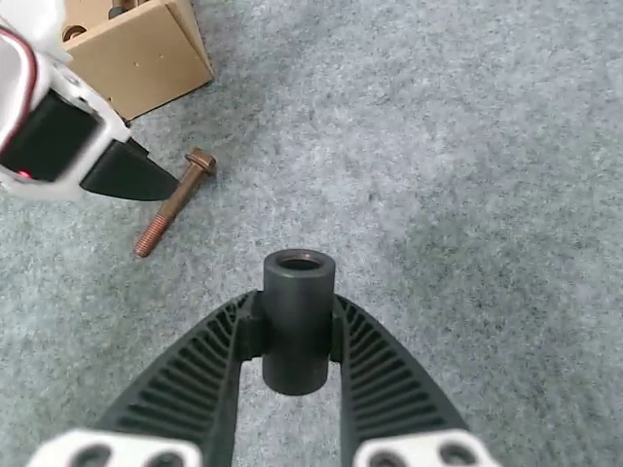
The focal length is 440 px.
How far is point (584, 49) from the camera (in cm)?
25.7
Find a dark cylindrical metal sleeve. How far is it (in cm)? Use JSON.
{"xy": [299, 276], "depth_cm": 11.4}
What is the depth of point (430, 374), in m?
0.210
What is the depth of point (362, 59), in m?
0.289
